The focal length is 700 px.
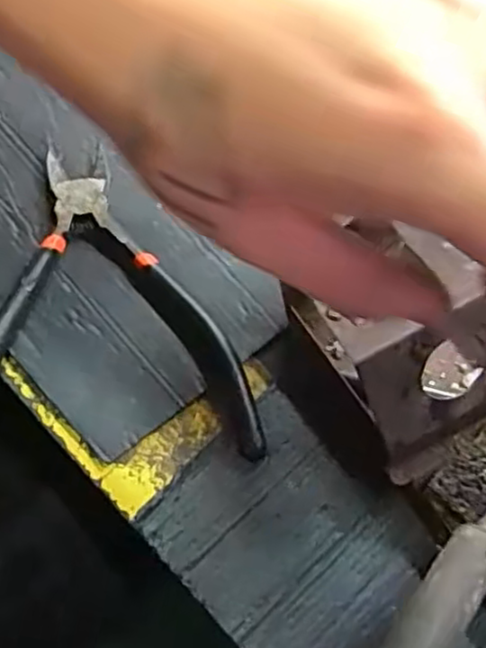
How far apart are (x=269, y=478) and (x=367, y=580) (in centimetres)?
6.0

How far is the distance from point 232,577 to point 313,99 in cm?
21.3

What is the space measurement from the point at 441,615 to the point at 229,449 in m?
0.114

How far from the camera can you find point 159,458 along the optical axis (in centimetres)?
30.3

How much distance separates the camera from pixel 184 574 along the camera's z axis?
285 mm

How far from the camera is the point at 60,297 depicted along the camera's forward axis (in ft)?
1.056

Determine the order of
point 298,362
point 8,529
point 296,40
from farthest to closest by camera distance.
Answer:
1. point 8,529
2. point 298,362
3. point 296,40

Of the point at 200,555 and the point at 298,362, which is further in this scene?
the point at 298,362

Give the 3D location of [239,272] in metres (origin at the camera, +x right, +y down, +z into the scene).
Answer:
(-0.001, -0.024, 0.329)

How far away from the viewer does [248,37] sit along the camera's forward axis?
0.137 metres

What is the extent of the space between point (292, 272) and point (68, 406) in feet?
0.550

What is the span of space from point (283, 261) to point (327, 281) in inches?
0.51

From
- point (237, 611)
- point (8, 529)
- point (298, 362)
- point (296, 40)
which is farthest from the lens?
point (8, 529)

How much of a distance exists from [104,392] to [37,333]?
0.041 metres

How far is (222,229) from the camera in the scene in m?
0.165

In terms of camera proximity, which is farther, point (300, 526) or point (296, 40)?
point (300, 526)

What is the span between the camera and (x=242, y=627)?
0.915ft

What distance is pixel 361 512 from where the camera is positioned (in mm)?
295

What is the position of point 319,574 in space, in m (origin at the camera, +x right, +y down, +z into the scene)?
(0.032, 0.106, 0.286)

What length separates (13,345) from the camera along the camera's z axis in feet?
1.025

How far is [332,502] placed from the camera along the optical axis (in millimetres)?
297

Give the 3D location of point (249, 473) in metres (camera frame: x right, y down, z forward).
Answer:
(0.003, 0.065, 0.300)

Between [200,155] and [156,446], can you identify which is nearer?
[200,155]
